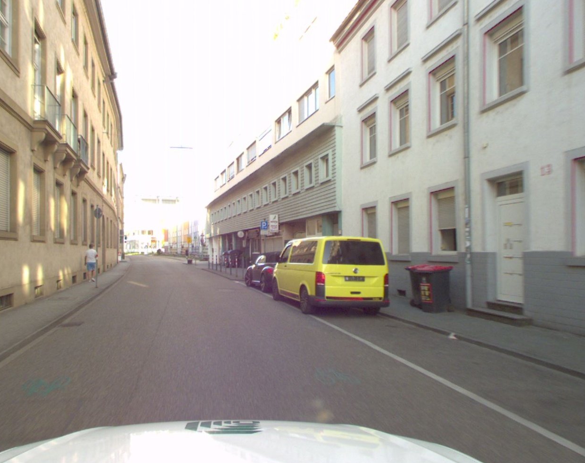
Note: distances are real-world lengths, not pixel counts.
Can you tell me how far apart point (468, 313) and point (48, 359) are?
28.1 ft

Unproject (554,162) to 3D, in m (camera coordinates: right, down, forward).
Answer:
(4.43, -1.17, 8.93)

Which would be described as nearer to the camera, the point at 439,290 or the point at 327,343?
the point at 327,343

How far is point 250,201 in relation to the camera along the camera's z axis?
3275 cm

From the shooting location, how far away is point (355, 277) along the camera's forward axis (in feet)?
36.0

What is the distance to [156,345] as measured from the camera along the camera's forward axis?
7007mm

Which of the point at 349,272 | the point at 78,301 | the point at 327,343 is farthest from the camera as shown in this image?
the point at 78,301

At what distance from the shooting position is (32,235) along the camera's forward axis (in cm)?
1194

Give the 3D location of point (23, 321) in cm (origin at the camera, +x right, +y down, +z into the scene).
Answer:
(-562, 184, 868)

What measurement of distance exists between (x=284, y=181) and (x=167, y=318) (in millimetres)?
16654

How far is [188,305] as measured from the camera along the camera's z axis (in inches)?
472

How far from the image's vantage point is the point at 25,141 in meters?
11.5

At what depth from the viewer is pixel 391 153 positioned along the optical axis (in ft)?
48.4

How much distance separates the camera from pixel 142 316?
32.8ft

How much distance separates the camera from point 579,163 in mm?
8629

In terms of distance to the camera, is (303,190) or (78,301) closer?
(78,301)

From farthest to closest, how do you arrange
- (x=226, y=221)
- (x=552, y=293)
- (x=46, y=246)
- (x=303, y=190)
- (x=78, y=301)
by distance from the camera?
(x=226, y=221) > (x=303, y=190) > (x=46, y=246) > (x=78, y=301) > (x=552, y=293)

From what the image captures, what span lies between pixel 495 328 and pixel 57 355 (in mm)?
7736

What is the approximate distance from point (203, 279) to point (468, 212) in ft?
49.2

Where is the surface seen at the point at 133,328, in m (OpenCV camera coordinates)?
(-3.15, 1.87, 8.48)

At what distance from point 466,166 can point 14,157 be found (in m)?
10.9

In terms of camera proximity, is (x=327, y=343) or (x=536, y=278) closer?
(x=327, y=343)

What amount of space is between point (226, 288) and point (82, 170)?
26.4 feet
